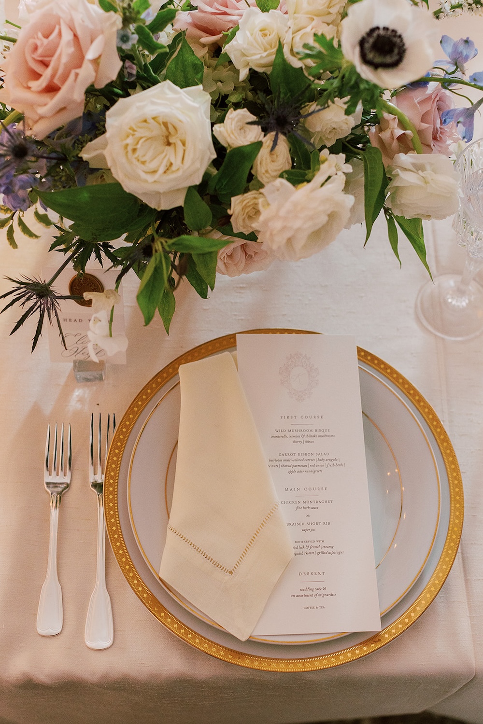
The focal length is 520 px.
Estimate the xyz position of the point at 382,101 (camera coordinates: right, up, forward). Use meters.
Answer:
(0.13, 0.24, 0.48)

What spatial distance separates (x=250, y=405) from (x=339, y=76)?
1.32ft

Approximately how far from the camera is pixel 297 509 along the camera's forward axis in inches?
25.9

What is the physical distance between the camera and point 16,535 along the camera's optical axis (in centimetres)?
66

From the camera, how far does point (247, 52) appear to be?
0.47m

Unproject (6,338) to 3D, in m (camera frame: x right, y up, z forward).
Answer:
(-0.36, 0.04, 0.78)

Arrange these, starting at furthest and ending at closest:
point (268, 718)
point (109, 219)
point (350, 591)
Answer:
point (268, 718)
point (350, 591)
point (109, 219)

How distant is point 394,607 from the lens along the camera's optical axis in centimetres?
62

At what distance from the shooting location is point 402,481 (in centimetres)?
69

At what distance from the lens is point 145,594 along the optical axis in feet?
1.97

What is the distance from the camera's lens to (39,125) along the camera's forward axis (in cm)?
43

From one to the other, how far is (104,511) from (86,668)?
0.18 metres

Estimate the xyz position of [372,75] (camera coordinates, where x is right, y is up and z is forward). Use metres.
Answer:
(0.10, 0.22, 0.40)

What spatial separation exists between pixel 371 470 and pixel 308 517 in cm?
11

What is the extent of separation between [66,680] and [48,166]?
566 millimetres

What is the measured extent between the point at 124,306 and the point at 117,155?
406 mm

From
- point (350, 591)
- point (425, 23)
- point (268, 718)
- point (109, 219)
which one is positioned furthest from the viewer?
point (268, 718)

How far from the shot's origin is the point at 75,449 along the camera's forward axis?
713mm

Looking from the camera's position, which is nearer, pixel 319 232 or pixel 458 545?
pixel 319 232

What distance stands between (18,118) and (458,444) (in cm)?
68

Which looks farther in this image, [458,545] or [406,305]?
[406,305]

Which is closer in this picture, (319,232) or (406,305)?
(319,232)

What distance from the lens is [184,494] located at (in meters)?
0.64
